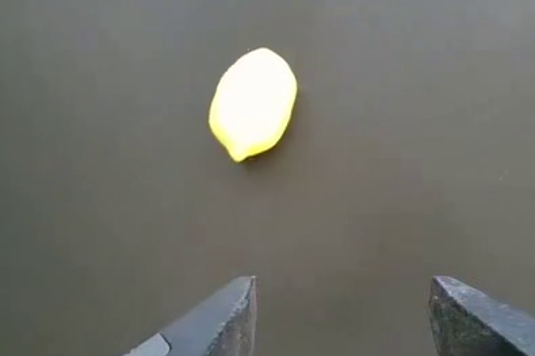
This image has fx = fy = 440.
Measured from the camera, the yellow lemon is 272 mm away.
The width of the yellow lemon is 65 mm.
